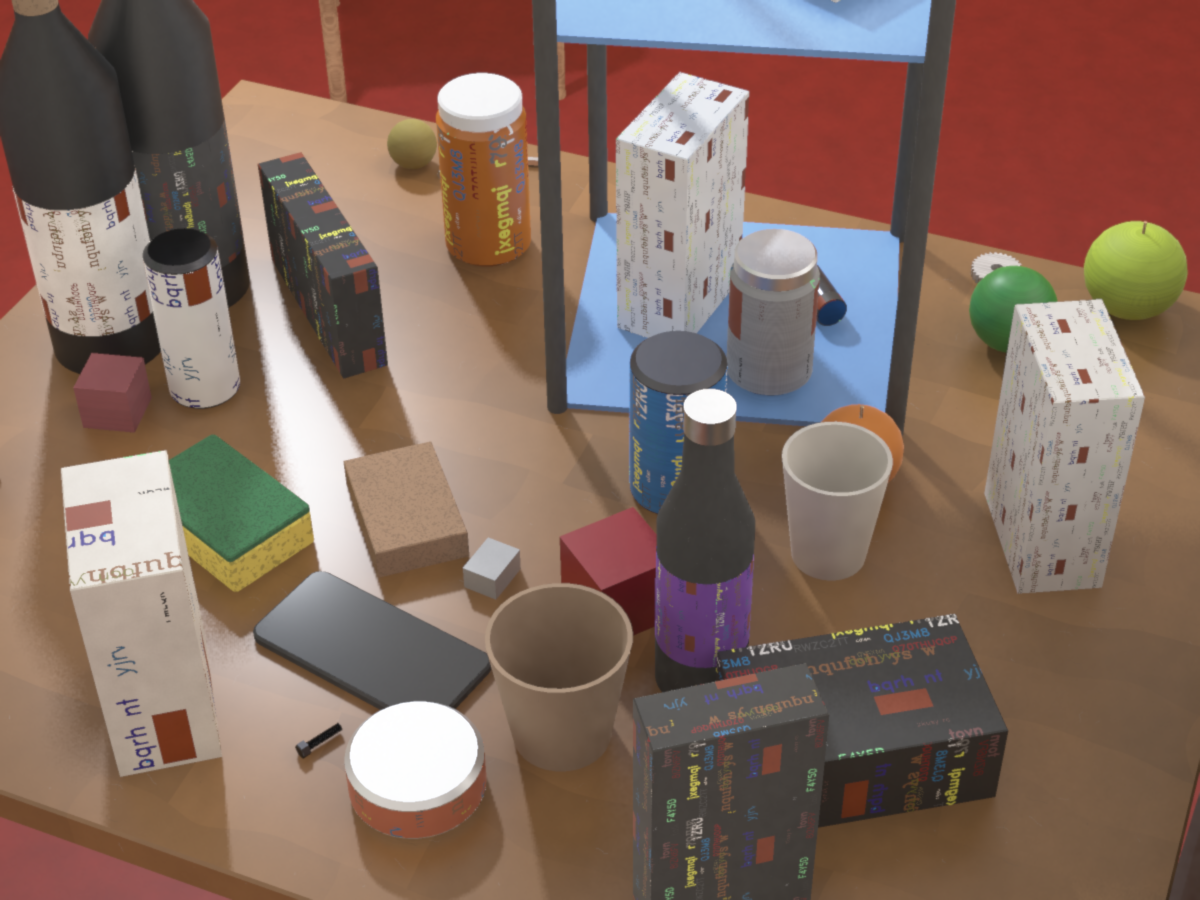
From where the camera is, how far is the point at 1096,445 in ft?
4.182

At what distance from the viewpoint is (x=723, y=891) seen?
1138 millimetres

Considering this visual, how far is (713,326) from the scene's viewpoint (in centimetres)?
157.1

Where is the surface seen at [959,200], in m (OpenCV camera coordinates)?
(0.587, -0.407, 3.289)

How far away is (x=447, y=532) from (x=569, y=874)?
11.02 inches

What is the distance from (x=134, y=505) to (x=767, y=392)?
510 millimetres

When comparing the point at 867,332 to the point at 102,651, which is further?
the point at 867,332

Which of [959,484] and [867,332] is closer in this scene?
[959,484]

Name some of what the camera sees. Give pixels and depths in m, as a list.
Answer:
- jar (484, 169): 1.569 m
- box (324, 265): 1.485 m

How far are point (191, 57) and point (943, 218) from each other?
1992 mm

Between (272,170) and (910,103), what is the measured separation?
50.1cm

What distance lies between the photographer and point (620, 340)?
5.117 feet

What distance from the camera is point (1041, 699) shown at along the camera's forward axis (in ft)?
4.242

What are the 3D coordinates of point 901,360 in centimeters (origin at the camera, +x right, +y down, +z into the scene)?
(21.4, -6.3, 142.8)

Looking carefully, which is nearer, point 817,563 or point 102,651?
point 102,651

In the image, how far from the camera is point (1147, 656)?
1.319m

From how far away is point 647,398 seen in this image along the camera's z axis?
1.352 metres

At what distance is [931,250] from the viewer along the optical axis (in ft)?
5.413
